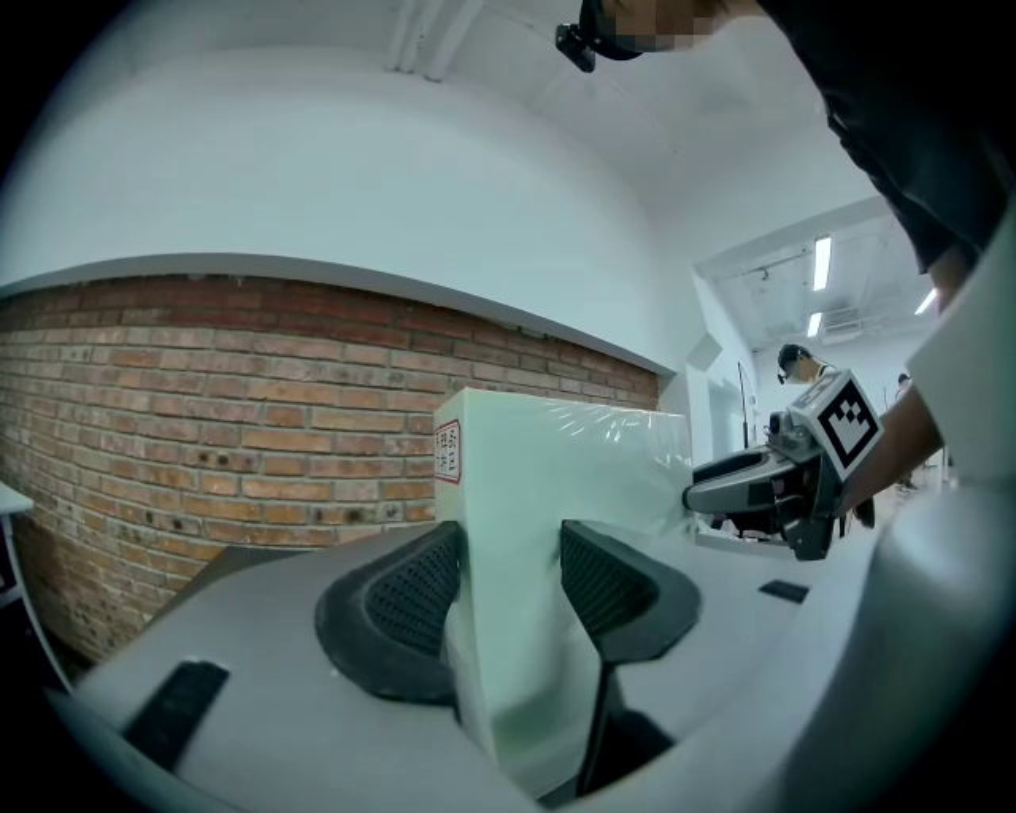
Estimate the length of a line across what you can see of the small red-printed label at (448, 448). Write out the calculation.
Real span ~ 3.0 cm
Edge pixels: (448, 421), (448, 481)
Span in the image = 481 - 421 = 60 px
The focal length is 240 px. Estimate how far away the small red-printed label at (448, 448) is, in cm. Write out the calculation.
Depth = focal length * real span / span in the image = 240 * 3.0 / 60 = 12.0 cm
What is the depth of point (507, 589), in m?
0.102
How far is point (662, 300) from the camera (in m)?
1.285
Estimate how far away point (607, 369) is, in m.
1.083
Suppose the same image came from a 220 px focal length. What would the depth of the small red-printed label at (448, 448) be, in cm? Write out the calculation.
Depth = focal length * real span / span in the image = 220 * 3.0 / 60 = 11.0 cm
